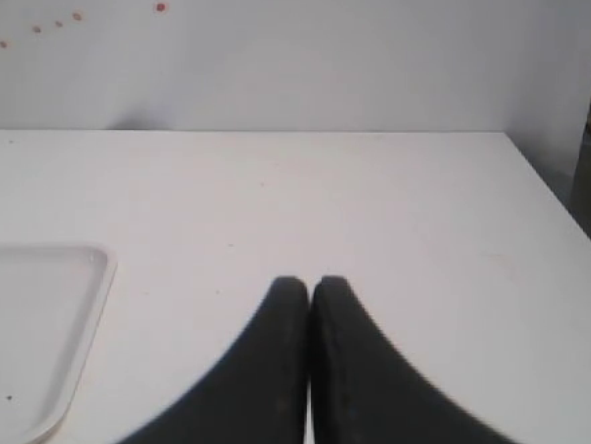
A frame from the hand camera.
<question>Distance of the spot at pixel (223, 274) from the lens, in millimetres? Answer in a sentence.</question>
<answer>I'd estimate 491 mm.</answer>
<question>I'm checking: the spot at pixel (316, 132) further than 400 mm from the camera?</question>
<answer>Yes.</answer>
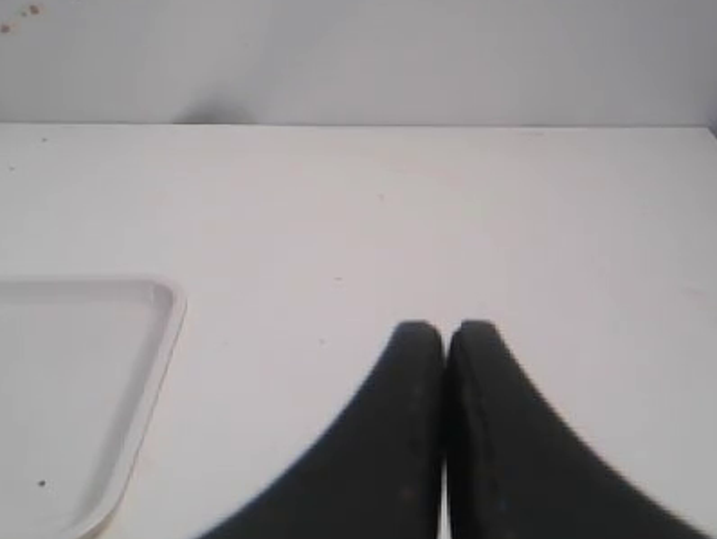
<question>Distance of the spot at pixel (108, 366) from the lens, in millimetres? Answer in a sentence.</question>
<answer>I'd estimate 463 mm.</answer>
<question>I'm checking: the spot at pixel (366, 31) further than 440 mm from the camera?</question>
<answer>Yes.</answer>
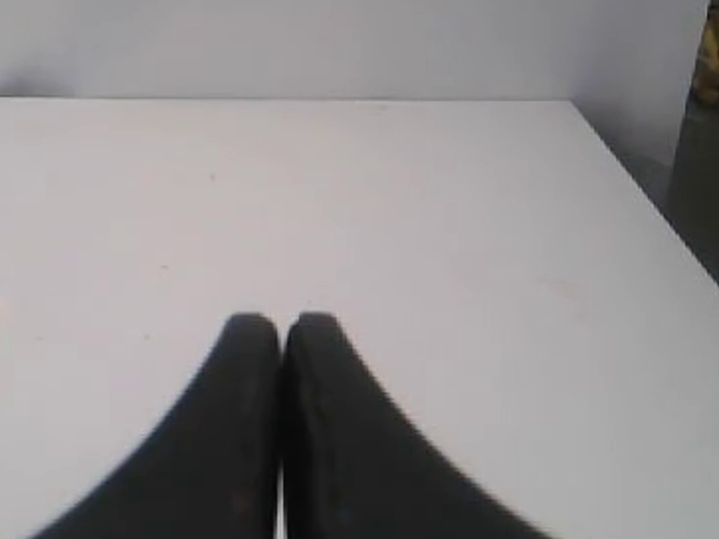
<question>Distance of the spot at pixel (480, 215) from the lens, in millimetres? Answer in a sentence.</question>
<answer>I'd estimate 589 mm.</answer>
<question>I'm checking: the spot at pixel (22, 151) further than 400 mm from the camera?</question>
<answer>Yes.</answer>
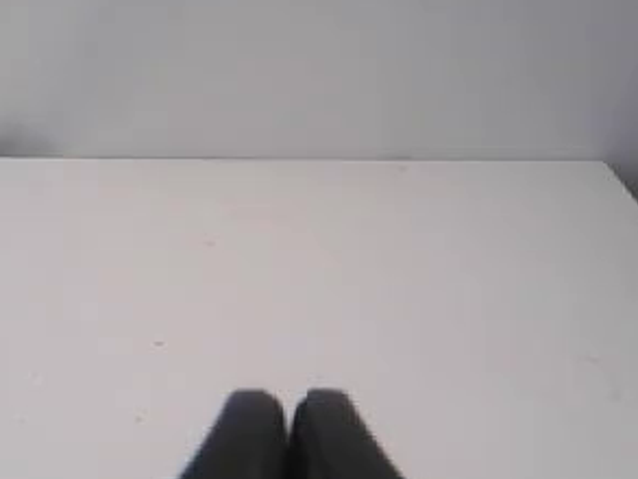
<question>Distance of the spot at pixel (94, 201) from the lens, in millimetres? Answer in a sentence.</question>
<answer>I'd estimate 665 mm.</answer>
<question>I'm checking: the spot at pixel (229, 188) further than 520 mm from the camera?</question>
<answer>Yes.</answer>
